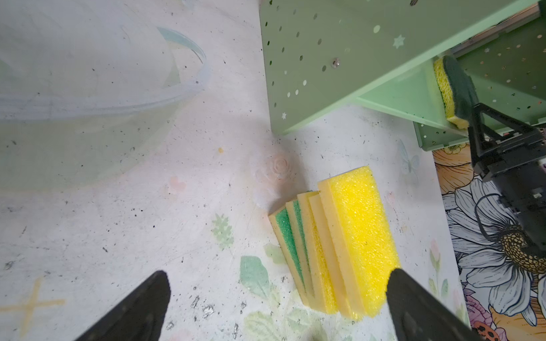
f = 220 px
[INFO] distance from the faint yellow cross at (30, 304) to point (118, 279): 1.9 inches
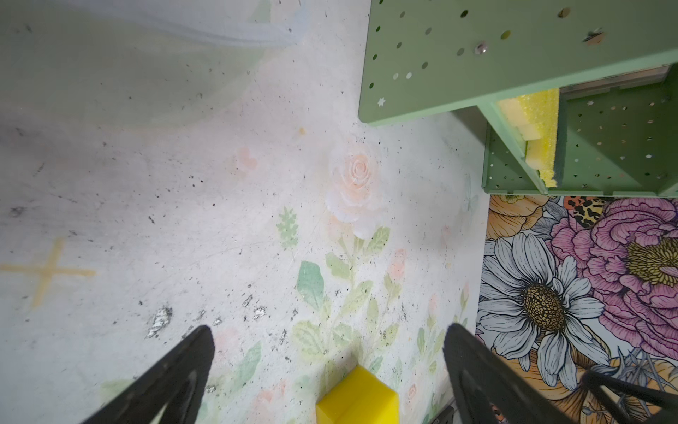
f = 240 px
[INFO] distance from the thick yellow sponge block at (357, 398) to point (173, 137): 11.2 inches
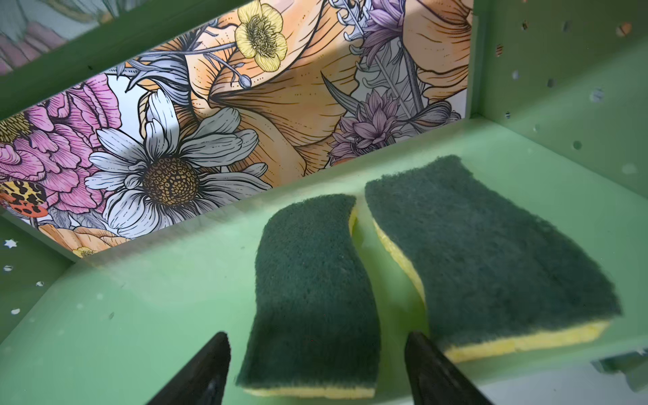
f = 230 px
[INFO] distance from the pierced side panel at (567, 88) to point (276, 182): 13.1 inches
